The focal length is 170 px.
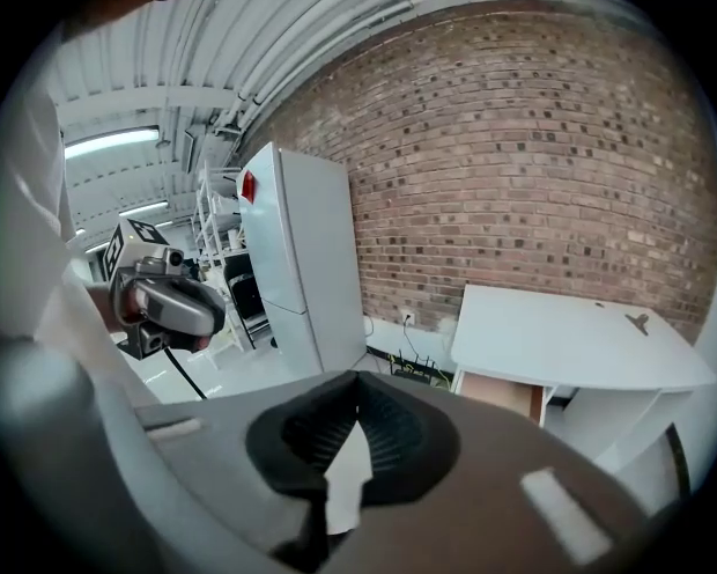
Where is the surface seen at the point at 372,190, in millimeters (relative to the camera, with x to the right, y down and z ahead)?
(99, -656, 1085)

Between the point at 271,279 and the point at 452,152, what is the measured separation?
1.274 meters

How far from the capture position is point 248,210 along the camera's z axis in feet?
2.992

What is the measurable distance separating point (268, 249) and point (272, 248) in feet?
0.163

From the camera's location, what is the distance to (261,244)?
3.082ft

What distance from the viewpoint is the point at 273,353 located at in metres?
1.673

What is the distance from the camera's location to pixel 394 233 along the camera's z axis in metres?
1.098

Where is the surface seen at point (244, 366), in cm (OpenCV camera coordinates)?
(-116.0, 81.4, 150.3)

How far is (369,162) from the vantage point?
1.022 metres

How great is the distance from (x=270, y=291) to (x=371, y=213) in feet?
2.855

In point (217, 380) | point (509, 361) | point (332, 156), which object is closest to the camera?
point (509, 361)

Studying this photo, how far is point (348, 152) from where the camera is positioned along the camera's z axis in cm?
107.9

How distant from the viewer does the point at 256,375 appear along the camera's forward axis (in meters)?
1.384

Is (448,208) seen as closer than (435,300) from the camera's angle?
Yes

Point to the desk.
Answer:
(576, 331)

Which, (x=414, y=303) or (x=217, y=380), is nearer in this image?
(x=414, y=303)

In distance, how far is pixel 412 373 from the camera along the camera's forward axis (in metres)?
1.228

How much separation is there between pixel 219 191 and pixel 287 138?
3.920ft
